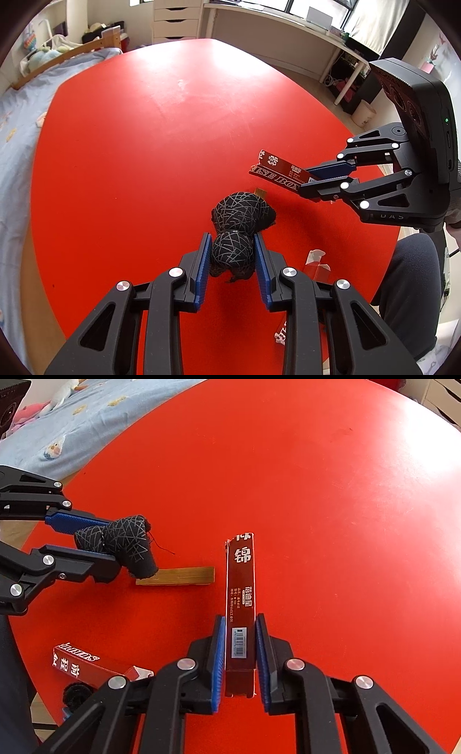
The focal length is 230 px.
How much further from the lens than the long dark red box seen at <242, 585> is the flat wooden stick seen at <177, 577>? Answer in a sentence.
I'd say 31 mm.
depth check: the bed seen at <127, 387> vs the smaller red carton seen at <82, 664>, which is farther
Answer in a sentence.
The bed lies farther out.
At what distance from the camera does pixel <358, 665> appear? Tell me briefly.
119 mm from the camera.
camera to pixel <79, 530> distance pls
Tell me briefly.
Roughly 135 mm from the viewpoint.
Between the long dark red box seen at <242, 585> and the smaller red carton seen at <82, 664>, what's the distance? Tell me briefly.
~129 mm
Can you see whether pixel <176, 407> or pixel <231, 736> is farther from the camera? Answer in a sentence.
Pixel <176, 407> is the farther one.
How far does pixel <288, 627> lie from the point of view of this shot? Answer in a sentence.
Its depth is about 137 mm.
